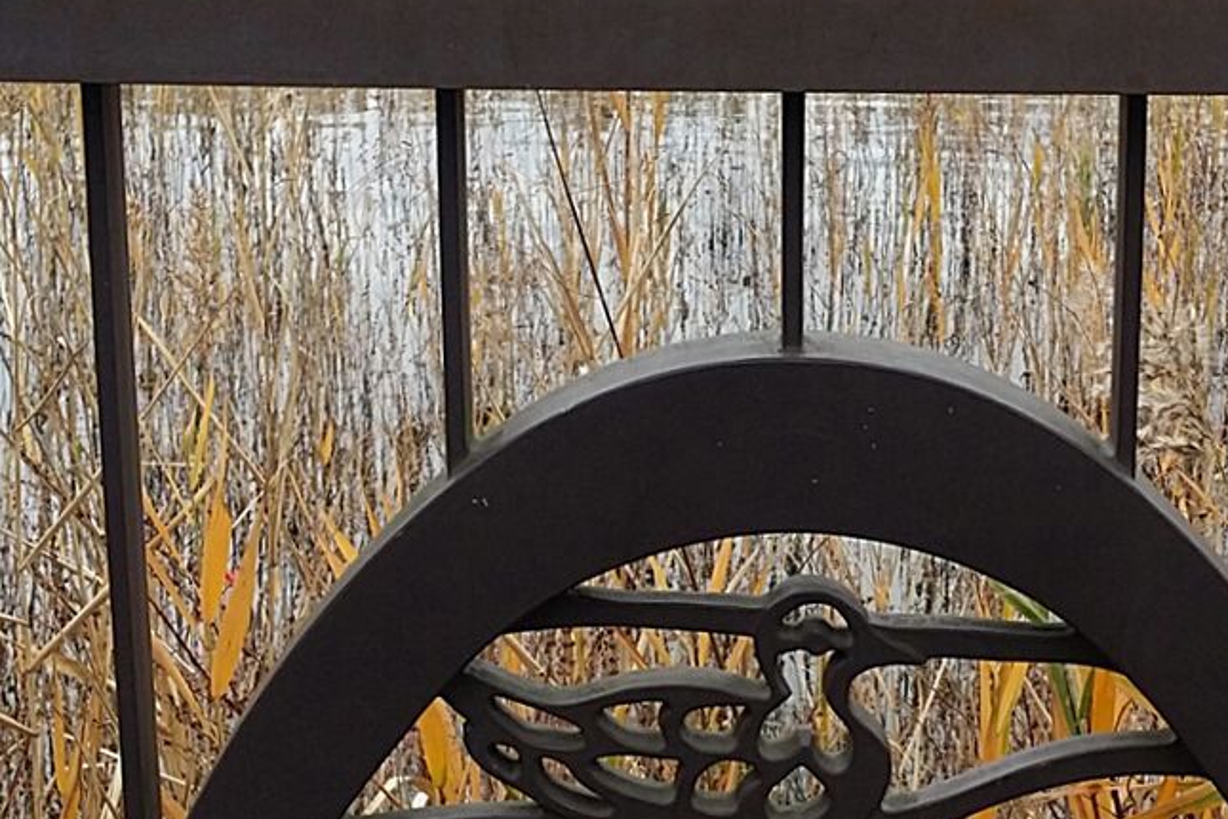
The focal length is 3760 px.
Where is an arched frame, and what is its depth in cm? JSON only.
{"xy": [726, 486], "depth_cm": 209.4}
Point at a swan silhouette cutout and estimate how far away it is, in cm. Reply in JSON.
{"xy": [701, 736], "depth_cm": 210.6}
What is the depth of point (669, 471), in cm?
208.9
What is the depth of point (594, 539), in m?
2.096
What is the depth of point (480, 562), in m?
2.098
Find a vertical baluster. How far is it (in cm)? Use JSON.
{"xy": [124, 484], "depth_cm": 221.1}
